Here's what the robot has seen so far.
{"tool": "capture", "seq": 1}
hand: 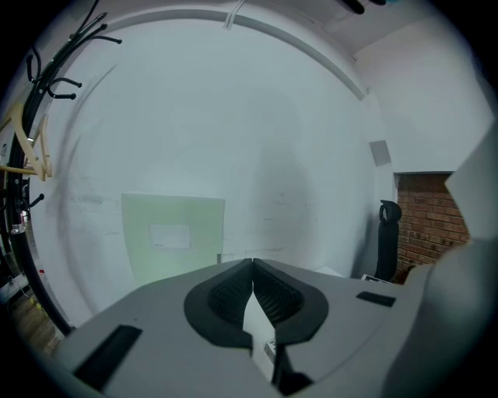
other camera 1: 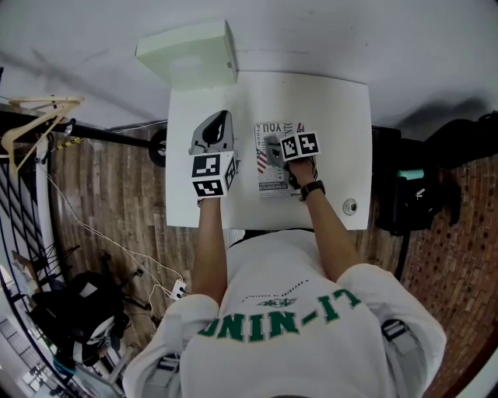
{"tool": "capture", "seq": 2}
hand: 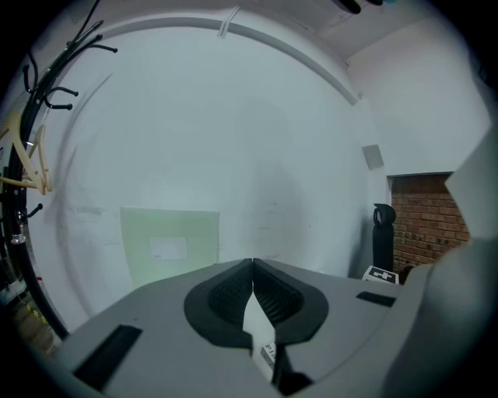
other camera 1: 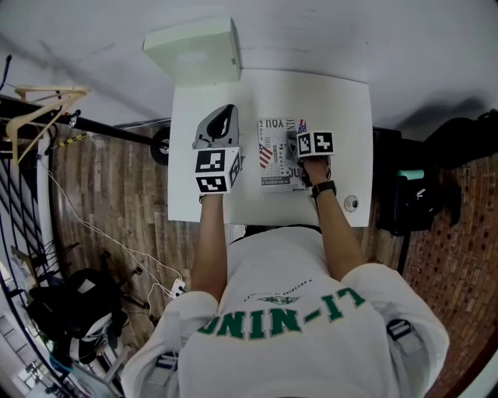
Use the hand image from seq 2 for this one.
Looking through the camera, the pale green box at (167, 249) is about 23.2 cm away.
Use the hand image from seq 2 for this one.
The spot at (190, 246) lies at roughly 25.6 cm from the camera.
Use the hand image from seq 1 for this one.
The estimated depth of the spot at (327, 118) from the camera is 48.1 cm.
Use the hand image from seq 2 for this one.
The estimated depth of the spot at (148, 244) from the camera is 21.2 cm.
